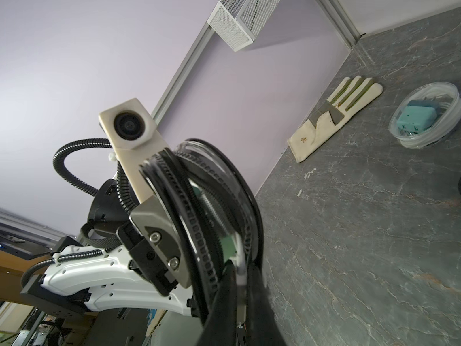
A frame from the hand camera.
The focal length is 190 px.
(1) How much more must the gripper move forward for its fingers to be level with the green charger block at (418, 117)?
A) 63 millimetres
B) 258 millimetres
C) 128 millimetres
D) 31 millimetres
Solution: B
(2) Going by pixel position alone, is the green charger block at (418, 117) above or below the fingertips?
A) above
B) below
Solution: A
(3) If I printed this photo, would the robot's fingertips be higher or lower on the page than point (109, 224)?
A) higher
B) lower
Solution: B
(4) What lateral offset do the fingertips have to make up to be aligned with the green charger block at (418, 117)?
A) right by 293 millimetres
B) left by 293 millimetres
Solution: A
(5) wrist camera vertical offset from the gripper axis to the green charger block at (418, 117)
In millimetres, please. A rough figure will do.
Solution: Up by 16 millimetres.
